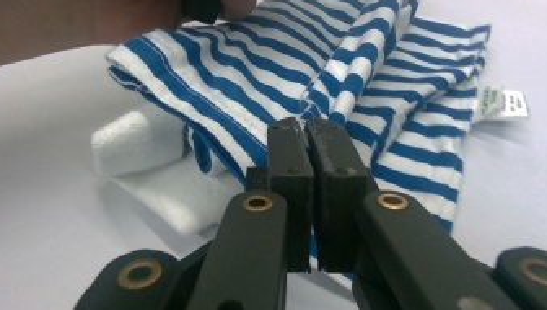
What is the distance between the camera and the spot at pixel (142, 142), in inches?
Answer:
Close to 6.2 inches.
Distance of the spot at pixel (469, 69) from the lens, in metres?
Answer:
It's roughly 0.211 metres from the lens.
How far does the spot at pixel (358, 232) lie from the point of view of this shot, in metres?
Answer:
It's 0.080 metres away.
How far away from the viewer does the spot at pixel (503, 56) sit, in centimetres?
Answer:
Depth: 22.9 centimetres.
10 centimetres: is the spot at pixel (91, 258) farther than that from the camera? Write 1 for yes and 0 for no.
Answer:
1
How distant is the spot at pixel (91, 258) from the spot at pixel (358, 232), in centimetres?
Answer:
Best guess: 11.9 centimetres.
